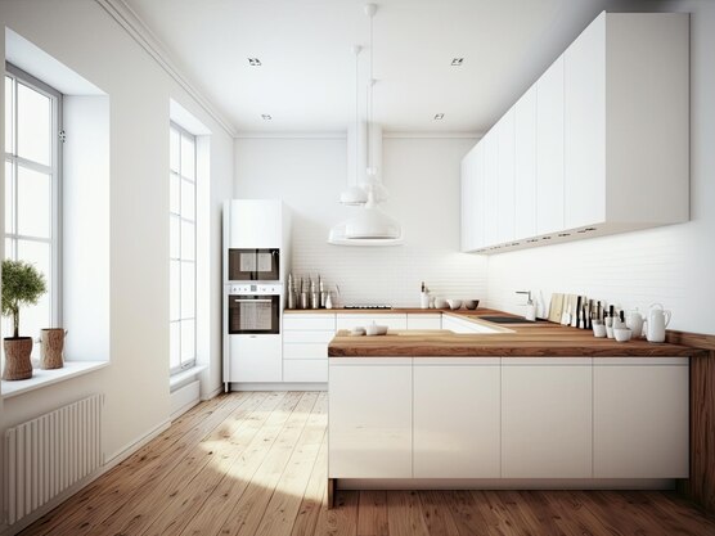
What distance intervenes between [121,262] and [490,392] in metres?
2.50

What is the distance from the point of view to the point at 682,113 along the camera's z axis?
2773mm

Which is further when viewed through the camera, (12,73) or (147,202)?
(147,202)

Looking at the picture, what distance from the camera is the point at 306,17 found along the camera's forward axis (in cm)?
337

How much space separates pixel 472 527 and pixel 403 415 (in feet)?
2.08

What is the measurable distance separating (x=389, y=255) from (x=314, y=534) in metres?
4.11

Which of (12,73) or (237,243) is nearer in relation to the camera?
(12,73)

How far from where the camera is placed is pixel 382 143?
6168 mm

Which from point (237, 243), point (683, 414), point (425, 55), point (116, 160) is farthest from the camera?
point (237, 243)

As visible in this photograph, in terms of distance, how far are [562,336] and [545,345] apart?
20.8 inches

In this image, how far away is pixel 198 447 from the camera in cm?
364

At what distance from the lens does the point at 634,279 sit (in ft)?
10.7

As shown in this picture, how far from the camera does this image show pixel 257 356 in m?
5.48

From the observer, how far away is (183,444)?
3.73m

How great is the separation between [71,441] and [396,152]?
4705 millimetres

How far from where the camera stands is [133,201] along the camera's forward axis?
3.51 m

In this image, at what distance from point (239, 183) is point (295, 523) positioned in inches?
178

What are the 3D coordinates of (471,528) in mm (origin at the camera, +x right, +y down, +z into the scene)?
(559, 1282, 2436)

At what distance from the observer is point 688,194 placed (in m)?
2.76

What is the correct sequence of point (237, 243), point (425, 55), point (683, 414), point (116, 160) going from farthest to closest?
point (237, 243) > point (425, 55) > point (116, 160) > point (683, 414)

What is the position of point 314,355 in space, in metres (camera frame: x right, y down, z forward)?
(-0.48, 0.97, 5.51)

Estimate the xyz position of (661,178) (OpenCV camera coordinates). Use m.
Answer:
(1.70, -0.50, 2.77)

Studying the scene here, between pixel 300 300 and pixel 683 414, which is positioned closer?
pixel 683 414
